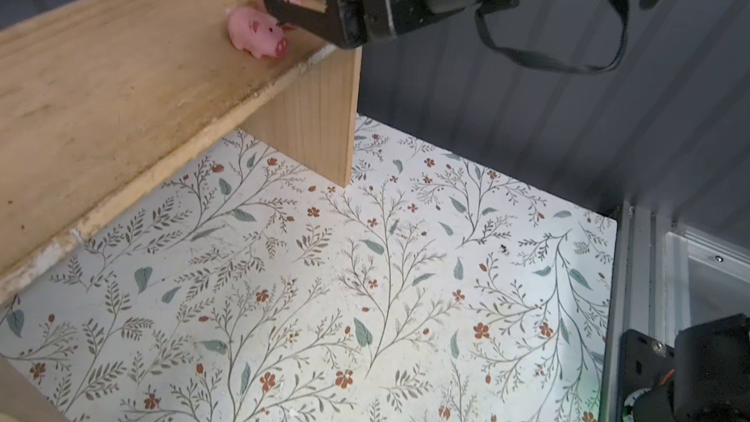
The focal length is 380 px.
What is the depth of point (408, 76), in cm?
59.8
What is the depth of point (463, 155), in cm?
65.1
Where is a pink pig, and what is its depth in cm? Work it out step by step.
Location: (258, 36)
Endpoints: (229, 34), (283, 31)
Apparent span = √((283 - 229)² + (34 - 31)²) = 54 px
True span ≈ 4.4 cm
Depth = focal length · true span / apparent span = 380 · 4.4 / 54 = 31.0 cm
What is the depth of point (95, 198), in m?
0.217
